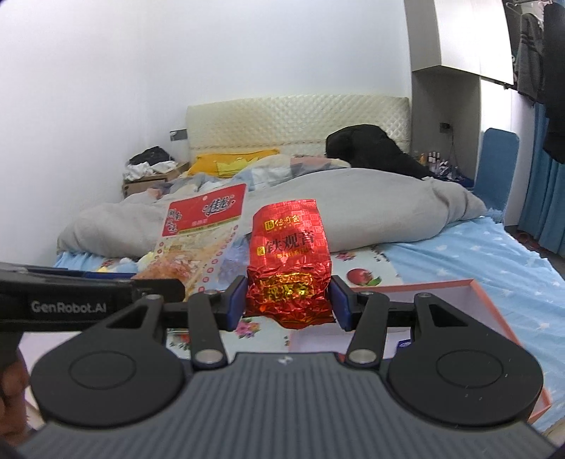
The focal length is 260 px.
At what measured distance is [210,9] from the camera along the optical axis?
1654mm

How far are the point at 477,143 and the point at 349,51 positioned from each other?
1.22 meters

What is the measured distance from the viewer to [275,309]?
0.430 feet

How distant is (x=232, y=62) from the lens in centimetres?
183.7

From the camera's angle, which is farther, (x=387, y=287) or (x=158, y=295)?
(x=387, y=287)

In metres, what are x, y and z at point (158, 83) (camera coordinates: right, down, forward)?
(-1.144, -1.203, 1.909)

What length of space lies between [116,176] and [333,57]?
1929mm

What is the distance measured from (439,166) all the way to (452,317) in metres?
2.20

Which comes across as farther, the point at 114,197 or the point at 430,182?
the point at 114,197

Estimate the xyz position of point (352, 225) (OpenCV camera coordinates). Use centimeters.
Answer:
(18.8, 1.8, 73.6)

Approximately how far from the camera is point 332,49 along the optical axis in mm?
1750

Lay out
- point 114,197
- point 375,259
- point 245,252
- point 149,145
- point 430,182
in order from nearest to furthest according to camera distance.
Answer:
point 245,252, point 375,259, point 430,182, point 114,197, point 149,145

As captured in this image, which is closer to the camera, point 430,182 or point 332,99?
point 430,182

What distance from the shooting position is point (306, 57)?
1.79m

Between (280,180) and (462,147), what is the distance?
5.168 feet

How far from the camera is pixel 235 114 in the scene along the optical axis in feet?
6.25

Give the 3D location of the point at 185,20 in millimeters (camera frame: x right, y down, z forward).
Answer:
(-889, -1751, 1689)

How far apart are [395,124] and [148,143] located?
2166 mm

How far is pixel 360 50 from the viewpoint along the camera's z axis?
1732mm

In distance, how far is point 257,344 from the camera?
45.1 cm

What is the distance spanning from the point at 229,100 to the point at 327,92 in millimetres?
779

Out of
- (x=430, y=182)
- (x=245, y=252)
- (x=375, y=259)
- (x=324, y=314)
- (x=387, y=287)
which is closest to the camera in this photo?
(x=324, y=314)

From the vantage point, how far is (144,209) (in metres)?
0.83
